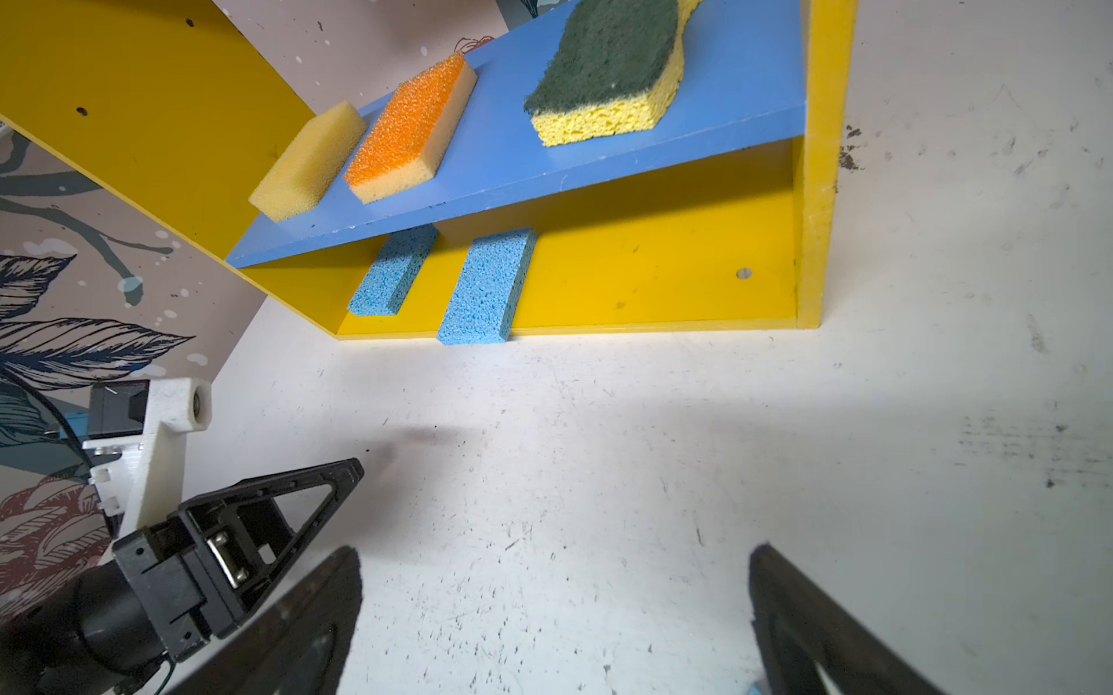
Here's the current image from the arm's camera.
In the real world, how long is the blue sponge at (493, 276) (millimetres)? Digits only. 116
